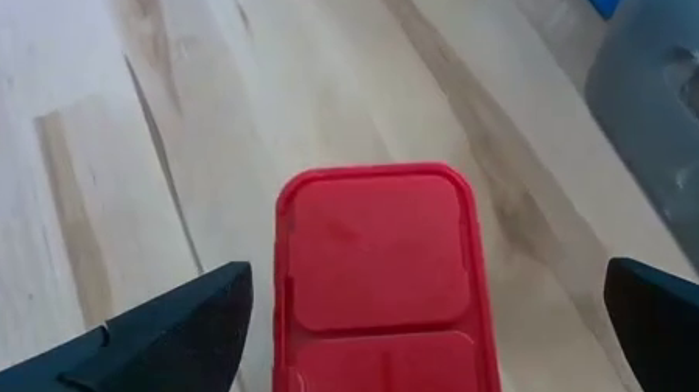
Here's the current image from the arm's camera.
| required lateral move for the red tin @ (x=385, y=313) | left |
